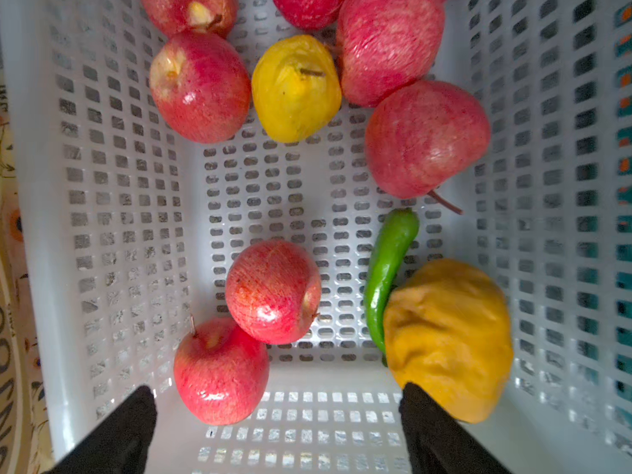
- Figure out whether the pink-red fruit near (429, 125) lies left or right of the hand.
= right
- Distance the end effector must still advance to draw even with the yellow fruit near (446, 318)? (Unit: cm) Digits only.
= 5.2
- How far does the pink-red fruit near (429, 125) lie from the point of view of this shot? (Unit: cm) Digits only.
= 13.7
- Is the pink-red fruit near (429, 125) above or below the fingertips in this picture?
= Above.
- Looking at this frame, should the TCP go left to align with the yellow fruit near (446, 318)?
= No.
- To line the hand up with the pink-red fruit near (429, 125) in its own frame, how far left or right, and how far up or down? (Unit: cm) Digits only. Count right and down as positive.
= 7.5, -7.2
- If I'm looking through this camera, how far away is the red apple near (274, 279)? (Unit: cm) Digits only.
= 15.7
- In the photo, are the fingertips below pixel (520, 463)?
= No.
